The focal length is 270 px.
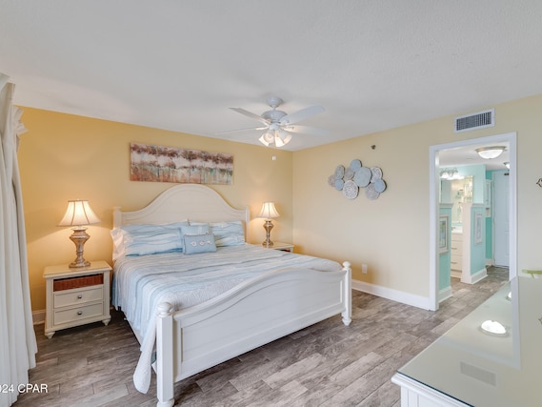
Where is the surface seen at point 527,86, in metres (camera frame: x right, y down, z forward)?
(2.35, -1.07, 2.35)

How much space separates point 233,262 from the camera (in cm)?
286

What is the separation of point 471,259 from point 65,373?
18.9ft

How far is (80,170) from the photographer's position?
3383 mm

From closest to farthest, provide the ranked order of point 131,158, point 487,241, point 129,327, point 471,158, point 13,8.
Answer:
point 13,8 < point 129,327 < point 131,158 < point 471,158 < point 487,241

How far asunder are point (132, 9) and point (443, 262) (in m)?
4.46

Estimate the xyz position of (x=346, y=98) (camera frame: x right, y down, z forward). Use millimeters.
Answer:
(771, -1067, 2710)

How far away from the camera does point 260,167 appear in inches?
194

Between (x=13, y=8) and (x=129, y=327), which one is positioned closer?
(x=13, y=8)

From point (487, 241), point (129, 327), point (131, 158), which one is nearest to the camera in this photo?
point (129, 327)

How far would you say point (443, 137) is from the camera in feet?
10.5

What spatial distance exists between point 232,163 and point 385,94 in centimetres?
266

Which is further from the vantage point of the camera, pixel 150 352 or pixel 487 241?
pixel 487 241

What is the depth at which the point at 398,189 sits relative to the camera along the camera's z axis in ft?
12.0

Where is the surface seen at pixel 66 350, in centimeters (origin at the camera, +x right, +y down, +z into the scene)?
(-188, 135, 259)

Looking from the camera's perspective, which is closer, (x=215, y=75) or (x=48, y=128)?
(x=215, y=75)

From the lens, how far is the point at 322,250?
4.81m

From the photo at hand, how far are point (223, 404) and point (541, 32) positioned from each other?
10.5 ft

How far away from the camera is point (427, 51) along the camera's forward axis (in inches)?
73.7

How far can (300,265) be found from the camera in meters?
2.77

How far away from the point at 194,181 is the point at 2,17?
8.73ft

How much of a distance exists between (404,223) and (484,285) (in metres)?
2.30

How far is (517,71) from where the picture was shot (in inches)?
82.9
